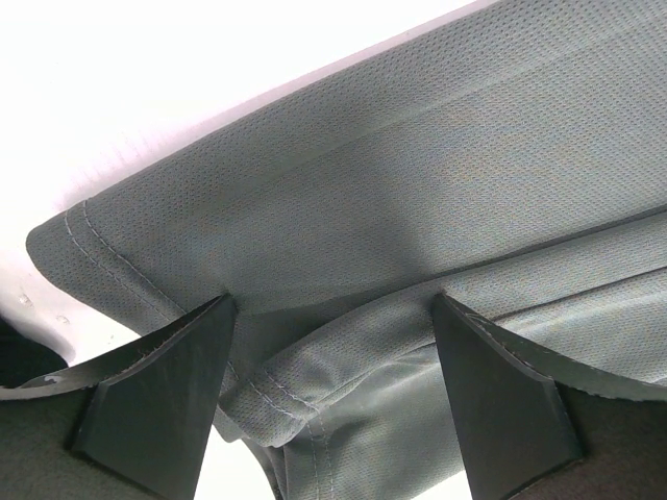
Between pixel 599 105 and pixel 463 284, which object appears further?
pixel 463 284

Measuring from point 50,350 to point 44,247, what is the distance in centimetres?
5.0

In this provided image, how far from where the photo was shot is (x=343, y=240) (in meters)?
0.140

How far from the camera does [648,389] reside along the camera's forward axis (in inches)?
2.59

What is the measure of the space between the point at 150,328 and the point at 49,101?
0.249ft

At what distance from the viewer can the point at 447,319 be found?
0.434ft

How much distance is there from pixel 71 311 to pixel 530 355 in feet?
0.486

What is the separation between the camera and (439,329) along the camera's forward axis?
0.467 feet

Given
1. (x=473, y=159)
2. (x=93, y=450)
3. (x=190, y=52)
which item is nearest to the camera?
(x=93, y=450)

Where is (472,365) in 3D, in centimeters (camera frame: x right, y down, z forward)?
(3.8, 2.8, 10.8)

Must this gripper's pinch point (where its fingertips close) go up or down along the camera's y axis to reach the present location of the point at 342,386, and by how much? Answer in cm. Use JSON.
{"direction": "down", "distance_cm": 3.2}

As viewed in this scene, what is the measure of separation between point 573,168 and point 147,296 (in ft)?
0.482

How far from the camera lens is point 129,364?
8.6 cm

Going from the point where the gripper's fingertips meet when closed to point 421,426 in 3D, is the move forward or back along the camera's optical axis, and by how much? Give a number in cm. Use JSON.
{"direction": "forward", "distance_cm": 3.0}

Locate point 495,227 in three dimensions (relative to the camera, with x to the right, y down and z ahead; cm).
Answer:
(5.8, -1.1, 14.1)

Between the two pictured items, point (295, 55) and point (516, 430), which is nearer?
point (516, 430)

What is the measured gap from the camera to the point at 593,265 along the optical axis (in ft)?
0.474

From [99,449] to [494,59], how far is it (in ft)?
0.415

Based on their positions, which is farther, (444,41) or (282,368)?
(282,368)

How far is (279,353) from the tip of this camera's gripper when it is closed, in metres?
0.024

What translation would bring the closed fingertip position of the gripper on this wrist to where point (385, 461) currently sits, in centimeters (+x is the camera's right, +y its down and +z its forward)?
(2.7, 7.4, 3.4)

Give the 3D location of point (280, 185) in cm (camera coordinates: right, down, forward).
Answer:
(-1.5, -2.3, 12.8)

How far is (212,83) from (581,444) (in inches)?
4.42

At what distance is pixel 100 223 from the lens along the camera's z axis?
0.123 metres

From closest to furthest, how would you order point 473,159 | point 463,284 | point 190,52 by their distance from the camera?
point 190,52 < point 473,159 < point 463,284

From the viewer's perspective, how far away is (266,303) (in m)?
0.154

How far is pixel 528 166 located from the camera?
129mm
